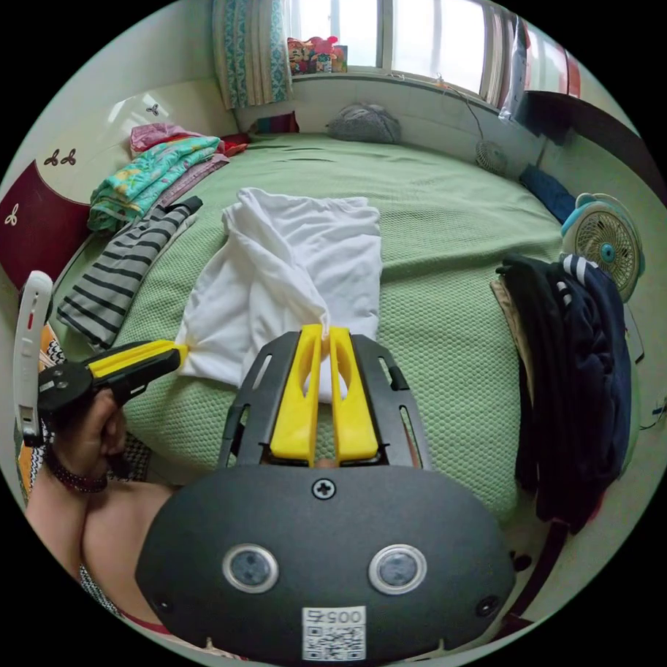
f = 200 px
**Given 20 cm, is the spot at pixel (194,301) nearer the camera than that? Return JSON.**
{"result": false}

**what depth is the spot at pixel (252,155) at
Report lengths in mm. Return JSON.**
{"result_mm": 734}

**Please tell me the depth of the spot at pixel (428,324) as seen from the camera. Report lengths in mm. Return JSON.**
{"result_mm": 255}

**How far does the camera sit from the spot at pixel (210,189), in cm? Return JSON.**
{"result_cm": 51.9}

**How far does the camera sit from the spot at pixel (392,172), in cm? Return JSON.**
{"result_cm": 56.5}

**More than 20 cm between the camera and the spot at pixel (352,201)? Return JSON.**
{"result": true}

